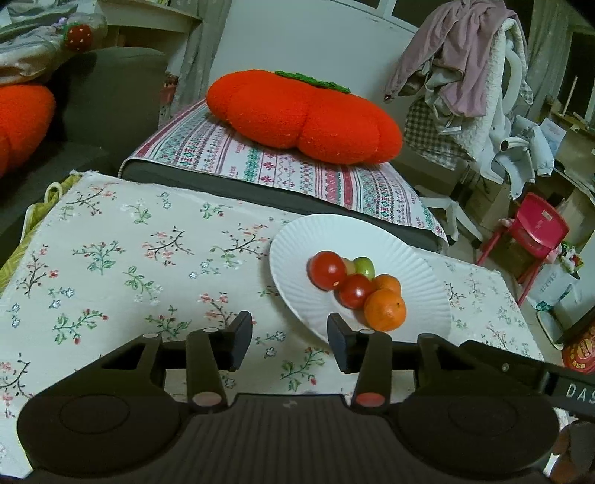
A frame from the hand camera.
For grasp planning purposes, which is wider in reality, the big orange plush pumpkin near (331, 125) or the red tomato near (327, 273)?
A) the red tomato B) the big orange plush pumpkin
B
What displacement of the green fruit near (364, 266), in camera-frame left/right, up/down and forward/back, would make it coincide with the red tomato near (327, 273)?
A) right by 1.9 inches; down by 0.2 inches; back by 1.6 inches B) left by 1.9 inches; down by 0.2 inches; back by 1.6 inches
B
Is the big orange plush pumpkin down or up from the white ribbed plate near (350, 237), going by the image?
A) down B) up
B
